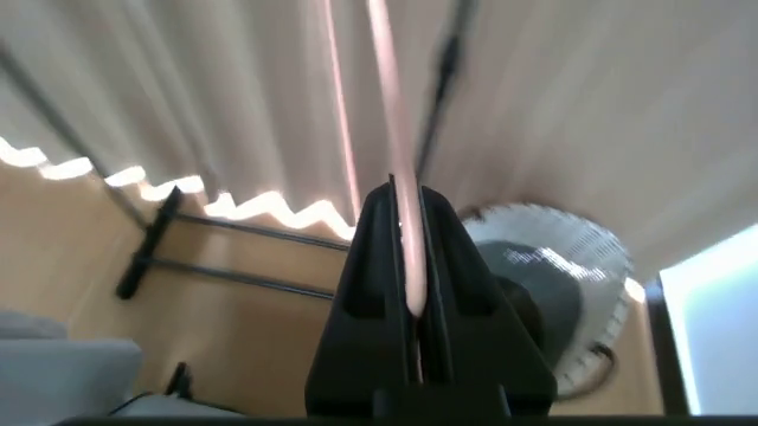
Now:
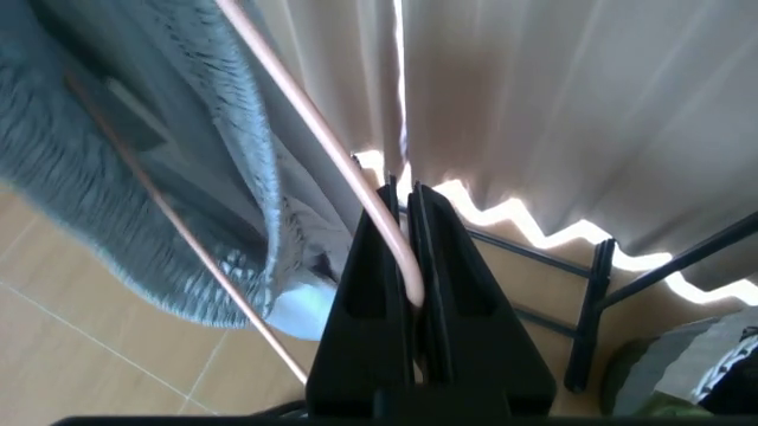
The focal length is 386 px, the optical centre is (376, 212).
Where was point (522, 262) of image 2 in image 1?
[335, 247]
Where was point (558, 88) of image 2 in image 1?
[305, 93]
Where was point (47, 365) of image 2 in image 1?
out of view
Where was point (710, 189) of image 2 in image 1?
[439, 163]
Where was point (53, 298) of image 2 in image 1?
out of view
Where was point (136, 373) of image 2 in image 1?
out of view
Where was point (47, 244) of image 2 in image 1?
out of view
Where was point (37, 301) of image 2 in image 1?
out of view
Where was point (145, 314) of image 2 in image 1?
out of view
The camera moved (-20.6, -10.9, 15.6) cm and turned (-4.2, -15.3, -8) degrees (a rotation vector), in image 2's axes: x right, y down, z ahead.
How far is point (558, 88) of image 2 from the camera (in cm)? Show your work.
In image 1: (305, 93)
Lens distortion: small
Corrected for the turn = (305, 93) rotated by (4.2, 15.3, 8) degrees = (428, 61)
Shift in x = 428 - 558 = -130 px
Pixels from centre = 428 - 376 = 52 px
Depth = (focal length * move right - pixels from centre * move ahead) / shift = (386 * (-20.6) - 52 * 15.6) / (-130) = (-7951.6 - 811.2) / (-130) = -8762.8 / (-130) = 67.4 cm
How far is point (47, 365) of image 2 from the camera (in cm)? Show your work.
In image 1: out of view, so can't triangulate
Depth by eye ~ 107.3 cm
